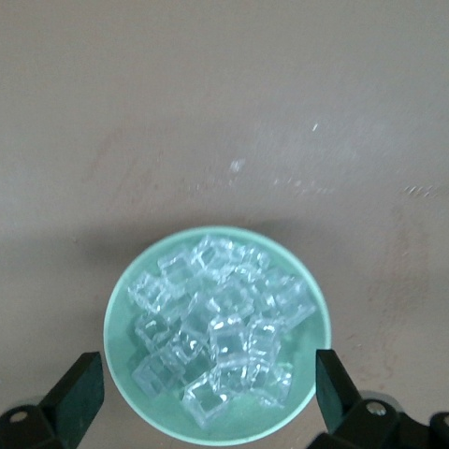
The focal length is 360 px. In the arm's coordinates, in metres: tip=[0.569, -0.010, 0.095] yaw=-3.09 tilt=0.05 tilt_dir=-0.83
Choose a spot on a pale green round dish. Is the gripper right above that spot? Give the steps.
Pale green round dish: pixel (246, 423)
Going straight down, the gripper lands at: (218, 313)
Gap right in the picture: about 0.017 m
Gap up in the picture: about -0.069 m
Picture right, in the arm's axes = (cos(yaw), sin(yaw)) = (cos(-3.09), sin(-3.09)) = (-0.999, -0.052)
Picture up, in the arm's axes = (-sin(yaw), cos(yaw)) = (0.052, -0.999)
Move = gap right * picture right + gap up * picture up = 0.017 * (-0.999, -0.052) + (-0.069) * (0.052, -0.999) = (-0.021, 0.068) m
Goal = tip + move = (0.569, -0.010) + (-0.021, 0.068) = (0.548, 0.058) m
Length of the move = sqrt((-0.021)^2 + 0.068^2) = 0.071 m
Lined up (within 0.02 m)? 0.071 >= 0.02, so no
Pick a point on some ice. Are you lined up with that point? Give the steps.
Ice: pixel (200, 401)
Going straight down, the gripper lands at: (218, 313)
Gap right in the picture: about -0.012 m
Gap up in the picture: about -0.056 m
Picture right, in the arm's axes = (cos(yaw), sin(yaw)) = (cos(-3.09), sin(-3.09)) = (-0.999, -0.052)
Picture up, in the arm's axes = (-sin(yaw), cos(yaw)) = (0.052, -0.999)
Move = gap right * picture right + gap up * picture up = -0.012 * (-0.999, -0.052) + (-0.056) * (0.052, -0.999) = (0.009, 0.057) m
Goal = tip + move = (0.569, -0.010) + (0.009, 0.057) = (0.578, 0.047) m
Length of the move = sqrt(0.009^2 + 0.057^2) = 0.058 m
Lined up (within 0.02 m)? 0.058 >= 0.02, so no
